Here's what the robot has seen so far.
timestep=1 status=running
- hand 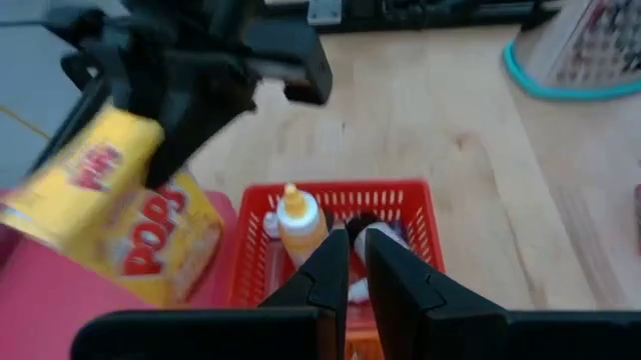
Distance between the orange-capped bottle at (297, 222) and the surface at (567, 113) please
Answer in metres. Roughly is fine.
about 0.34m
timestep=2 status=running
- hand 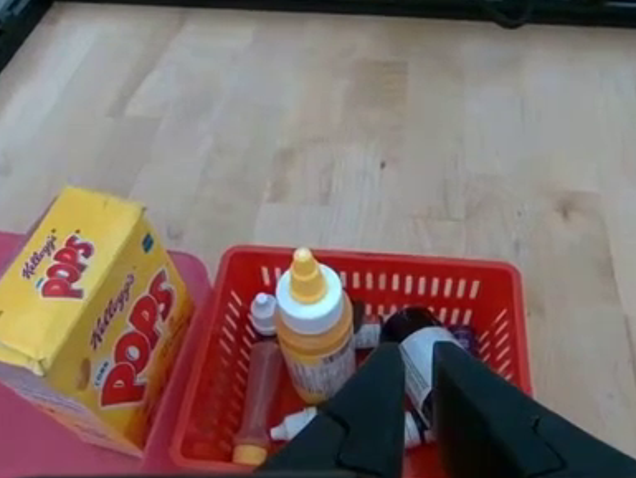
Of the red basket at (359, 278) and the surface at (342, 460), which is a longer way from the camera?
the red basket at (359, 278)
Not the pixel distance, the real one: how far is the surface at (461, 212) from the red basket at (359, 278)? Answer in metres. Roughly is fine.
about 0.11m
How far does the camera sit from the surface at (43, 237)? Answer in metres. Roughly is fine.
about 0.20m
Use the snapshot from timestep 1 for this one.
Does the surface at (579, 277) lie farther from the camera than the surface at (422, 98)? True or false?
false
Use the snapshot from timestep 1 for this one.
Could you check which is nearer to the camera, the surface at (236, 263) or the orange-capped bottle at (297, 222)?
the orange-capped bottle at (297, 222)
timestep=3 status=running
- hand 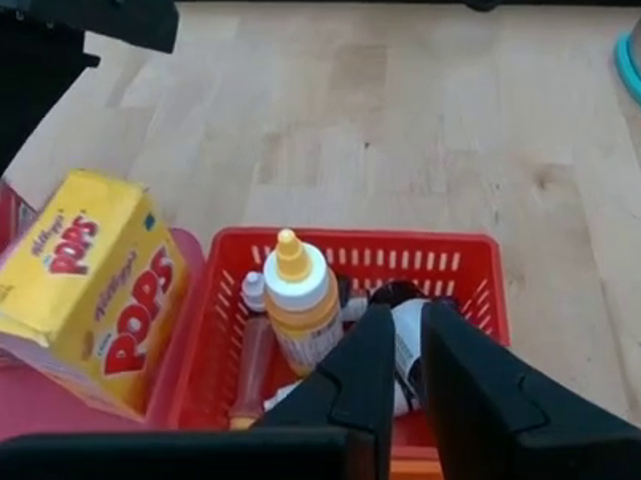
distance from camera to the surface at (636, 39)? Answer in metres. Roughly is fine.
about 0.41m
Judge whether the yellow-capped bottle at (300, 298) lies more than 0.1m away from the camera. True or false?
true
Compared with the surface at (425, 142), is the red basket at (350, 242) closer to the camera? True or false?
true
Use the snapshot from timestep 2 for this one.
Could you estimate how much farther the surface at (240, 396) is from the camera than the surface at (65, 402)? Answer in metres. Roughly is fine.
about 0.07m
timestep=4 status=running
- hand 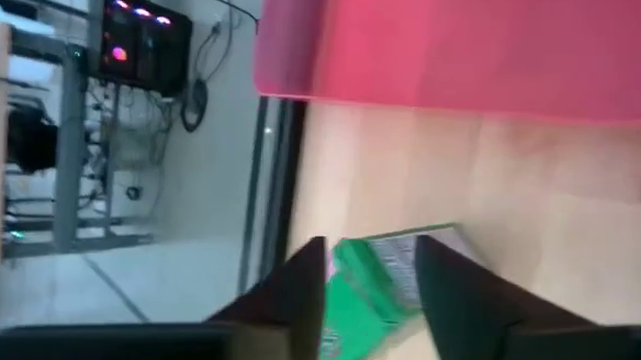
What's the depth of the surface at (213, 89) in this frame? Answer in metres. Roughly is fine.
about 1.93m
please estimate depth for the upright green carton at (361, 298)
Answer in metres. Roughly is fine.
about 0.14m
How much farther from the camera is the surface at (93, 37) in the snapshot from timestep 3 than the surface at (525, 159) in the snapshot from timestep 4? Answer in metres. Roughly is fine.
0.29m
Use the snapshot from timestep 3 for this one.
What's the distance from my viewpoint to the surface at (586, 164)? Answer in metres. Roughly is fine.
about 0.36m
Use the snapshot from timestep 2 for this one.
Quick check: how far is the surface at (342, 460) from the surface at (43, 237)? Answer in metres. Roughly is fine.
about 0.18m
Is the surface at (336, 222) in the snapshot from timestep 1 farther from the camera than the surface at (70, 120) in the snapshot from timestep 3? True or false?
false
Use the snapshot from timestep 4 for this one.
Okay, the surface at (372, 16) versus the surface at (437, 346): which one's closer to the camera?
the surface at (437, 346)
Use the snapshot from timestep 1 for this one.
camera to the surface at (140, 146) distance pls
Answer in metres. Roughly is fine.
about 0.16m
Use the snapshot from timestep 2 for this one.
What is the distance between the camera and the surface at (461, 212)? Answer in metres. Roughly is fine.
about 0.36m
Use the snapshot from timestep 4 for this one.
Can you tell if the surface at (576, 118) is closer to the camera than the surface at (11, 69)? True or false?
true
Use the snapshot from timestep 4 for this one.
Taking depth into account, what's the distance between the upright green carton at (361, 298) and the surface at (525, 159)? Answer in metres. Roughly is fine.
about 0.14m
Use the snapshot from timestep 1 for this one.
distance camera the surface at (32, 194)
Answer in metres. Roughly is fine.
about 0.14m
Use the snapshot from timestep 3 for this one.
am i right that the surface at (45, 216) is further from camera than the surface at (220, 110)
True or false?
false
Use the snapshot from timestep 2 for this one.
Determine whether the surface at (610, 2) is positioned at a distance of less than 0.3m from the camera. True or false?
false
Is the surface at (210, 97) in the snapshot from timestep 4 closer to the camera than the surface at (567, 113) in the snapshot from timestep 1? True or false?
false
